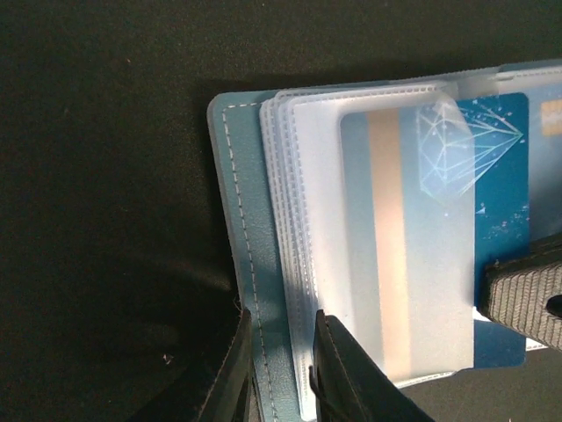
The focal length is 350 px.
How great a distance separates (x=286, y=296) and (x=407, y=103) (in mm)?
62

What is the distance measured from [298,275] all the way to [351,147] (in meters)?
0.036

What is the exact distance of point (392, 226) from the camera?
0.327 ft

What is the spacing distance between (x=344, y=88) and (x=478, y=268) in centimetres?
7.1

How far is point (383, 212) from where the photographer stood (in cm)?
9.8

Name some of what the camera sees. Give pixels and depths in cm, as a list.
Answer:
- blue credit card (500, 176): 10.4 cm

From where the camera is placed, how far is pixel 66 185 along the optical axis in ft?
0.244

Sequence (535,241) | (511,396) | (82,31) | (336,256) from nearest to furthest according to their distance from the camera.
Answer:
(82,31) < (336,256) < (535,241) < (511,396)

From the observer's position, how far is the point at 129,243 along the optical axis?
0.081m

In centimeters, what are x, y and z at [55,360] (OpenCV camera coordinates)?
(-5.1, 3.3, 7.7)

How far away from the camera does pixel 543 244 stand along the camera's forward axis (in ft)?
0.362

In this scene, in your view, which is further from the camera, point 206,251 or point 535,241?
point 535,241

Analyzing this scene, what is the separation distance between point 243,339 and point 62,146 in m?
0.058

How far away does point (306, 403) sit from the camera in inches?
3.94

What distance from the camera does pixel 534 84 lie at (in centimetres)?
10.4

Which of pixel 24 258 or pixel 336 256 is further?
pixel 336 256

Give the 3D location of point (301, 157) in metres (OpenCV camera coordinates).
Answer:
(0.005, -0.014, 0.084)

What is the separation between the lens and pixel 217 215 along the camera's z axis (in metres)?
0.090
